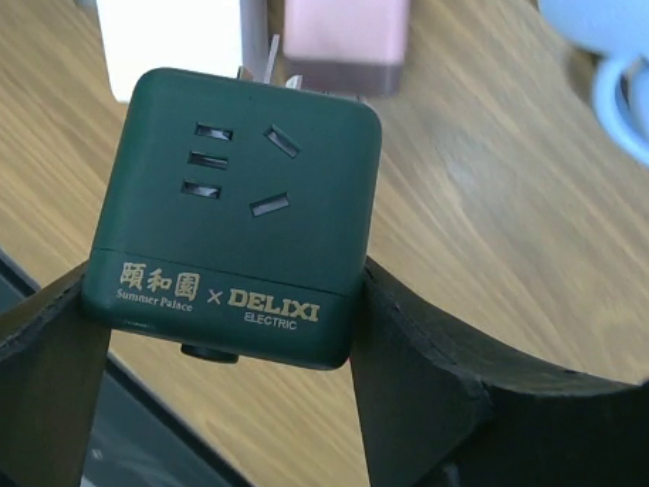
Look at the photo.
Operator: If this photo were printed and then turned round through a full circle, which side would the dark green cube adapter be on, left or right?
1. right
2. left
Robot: 2
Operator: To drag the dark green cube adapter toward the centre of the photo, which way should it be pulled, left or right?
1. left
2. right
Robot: 2
